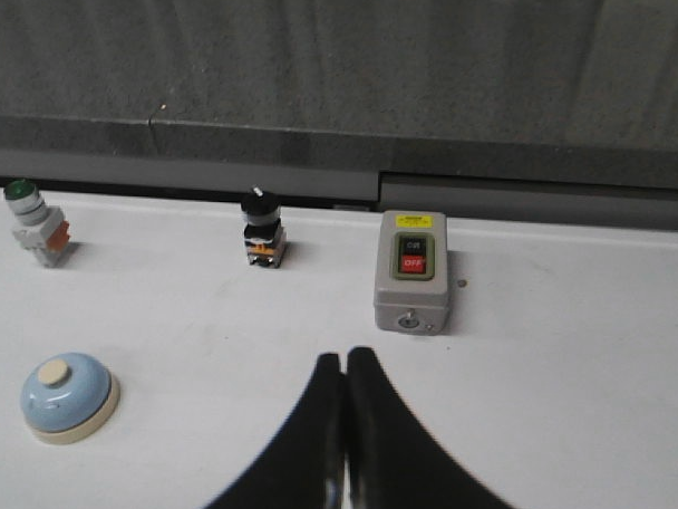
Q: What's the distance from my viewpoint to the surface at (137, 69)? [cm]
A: 61.2 cm
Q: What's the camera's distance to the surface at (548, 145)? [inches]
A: 19.1 in
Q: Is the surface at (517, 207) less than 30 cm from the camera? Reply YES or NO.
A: NO
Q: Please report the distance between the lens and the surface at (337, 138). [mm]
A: 512 mm
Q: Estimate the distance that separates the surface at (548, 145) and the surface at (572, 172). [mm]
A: 38 mm
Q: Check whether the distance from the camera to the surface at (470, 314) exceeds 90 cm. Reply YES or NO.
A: NO
